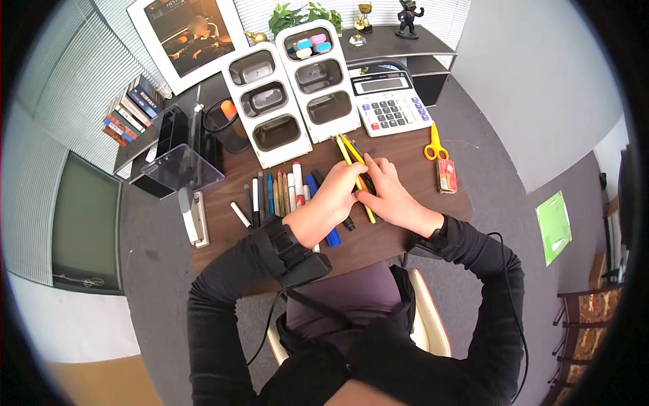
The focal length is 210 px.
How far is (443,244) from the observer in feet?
0.845

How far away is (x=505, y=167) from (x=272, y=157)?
164.7 centimetres

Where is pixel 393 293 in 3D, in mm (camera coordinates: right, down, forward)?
(214, 270, 512)

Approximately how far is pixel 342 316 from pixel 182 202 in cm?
42.9

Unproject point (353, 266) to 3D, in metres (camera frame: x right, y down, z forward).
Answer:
(0.062, 0.117, 0.336)

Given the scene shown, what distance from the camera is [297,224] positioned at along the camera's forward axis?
25.6 centimetres

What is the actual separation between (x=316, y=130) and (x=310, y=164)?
6.7 centimetres

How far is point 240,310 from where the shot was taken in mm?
1014

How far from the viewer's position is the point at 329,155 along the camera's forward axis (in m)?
0.405

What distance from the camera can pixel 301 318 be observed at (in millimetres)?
464

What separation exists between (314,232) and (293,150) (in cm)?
18.7

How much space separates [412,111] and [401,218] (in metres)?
0.262

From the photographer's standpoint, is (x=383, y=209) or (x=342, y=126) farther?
(x=342, y=126)

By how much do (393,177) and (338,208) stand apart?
0.120m

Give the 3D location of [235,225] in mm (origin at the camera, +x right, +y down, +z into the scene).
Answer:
(-158, 53, 381)

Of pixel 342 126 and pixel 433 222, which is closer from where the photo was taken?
pixel 433 222

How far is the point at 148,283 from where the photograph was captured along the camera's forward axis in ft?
3.804

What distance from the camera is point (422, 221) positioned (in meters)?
0.270

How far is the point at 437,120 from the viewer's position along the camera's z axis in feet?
4.071

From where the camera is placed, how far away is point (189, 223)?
1.171 ft
